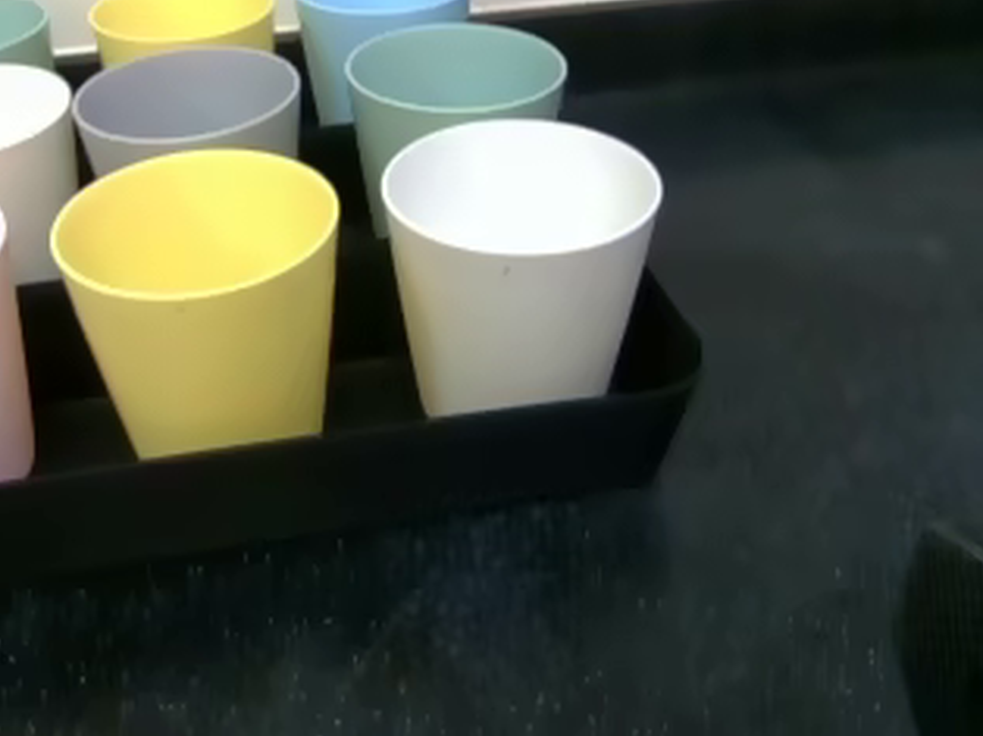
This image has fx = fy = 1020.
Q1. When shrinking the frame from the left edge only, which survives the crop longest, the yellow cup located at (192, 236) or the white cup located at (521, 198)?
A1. The white cup

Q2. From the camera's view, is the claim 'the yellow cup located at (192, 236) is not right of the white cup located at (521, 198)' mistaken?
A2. No

